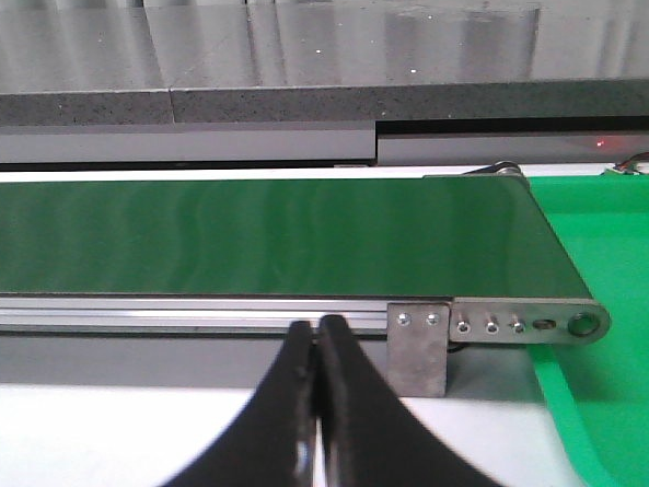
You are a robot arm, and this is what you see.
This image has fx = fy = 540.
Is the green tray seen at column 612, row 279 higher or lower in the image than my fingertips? higher
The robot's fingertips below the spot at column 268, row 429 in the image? no
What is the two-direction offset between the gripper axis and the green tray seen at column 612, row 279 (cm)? right 21.8, down 11.9
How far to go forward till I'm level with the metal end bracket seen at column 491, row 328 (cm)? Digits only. 15.0
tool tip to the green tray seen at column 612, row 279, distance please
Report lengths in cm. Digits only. 36.4
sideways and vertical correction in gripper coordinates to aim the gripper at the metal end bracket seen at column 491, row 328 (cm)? right 9.1, down 8.8
